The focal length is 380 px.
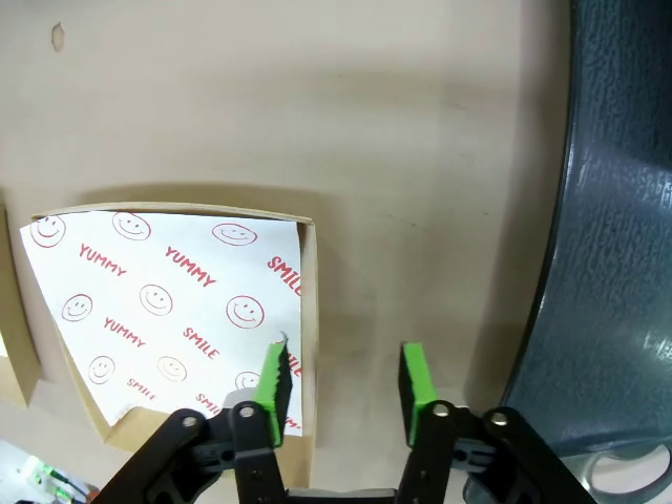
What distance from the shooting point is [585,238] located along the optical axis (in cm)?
14.1

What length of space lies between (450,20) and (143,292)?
180 millimetres

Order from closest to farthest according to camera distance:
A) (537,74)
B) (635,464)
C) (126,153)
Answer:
(537,74) → (126,153) → (635,464)

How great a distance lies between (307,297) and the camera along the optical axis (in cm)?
16.2

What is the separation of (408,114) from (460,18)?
45 mm

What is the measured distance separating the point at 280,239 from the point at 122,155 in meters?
0.085

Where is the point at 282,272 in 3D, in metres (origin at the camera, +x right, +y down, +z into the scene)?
(-0.023, 0.005, 0.161)

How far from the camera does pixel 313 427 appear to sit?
18.4 cm

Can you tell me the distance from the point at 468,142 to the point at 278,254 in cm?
8.9

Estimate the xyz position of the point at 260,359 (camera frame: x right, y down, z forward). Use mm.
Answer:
(-38, 48, 182)

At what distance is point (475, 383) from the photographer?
178mm

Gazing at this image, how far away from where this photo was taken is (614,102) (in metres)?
0.118

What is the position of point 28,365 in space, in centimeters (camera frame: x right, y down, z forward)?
(-21.0, 7.1, 19.2)

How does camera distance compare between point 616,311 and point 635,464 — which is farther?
point 635,464

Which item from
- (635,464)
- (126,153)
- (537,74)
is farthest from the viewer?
(635,464)

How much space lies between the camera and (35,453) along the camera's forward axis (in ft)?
0.865

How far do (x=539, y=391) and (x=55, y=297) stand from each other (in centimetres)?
24.4

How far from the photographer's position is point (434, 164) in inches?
5.59

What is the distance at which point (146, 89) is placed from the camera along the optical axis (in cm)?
13.9

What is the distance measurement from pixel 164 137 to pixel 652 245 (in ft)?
0.753

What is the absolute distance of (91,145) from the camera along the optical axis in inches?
5.87

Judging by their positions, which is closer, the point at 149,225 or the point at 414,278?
the point at 149,225
